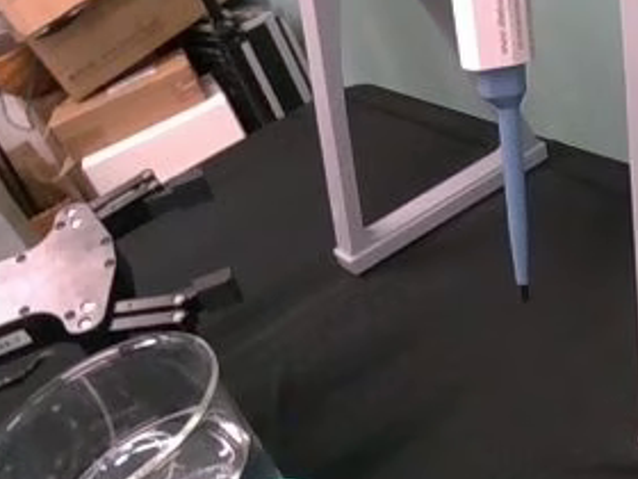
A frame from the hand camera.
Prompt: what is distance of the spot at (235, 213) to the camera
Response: About 74.9 cm.

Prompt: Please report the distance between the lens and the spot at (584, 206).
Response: About 53.9 cm.

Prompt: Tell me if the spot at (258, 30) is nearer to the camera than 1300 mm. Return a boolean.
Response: False

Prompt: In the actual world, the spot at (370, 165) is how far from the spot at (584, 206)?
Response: About 22.5 cm.

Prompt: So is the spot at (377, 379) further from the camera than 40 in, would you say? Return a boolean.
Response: False

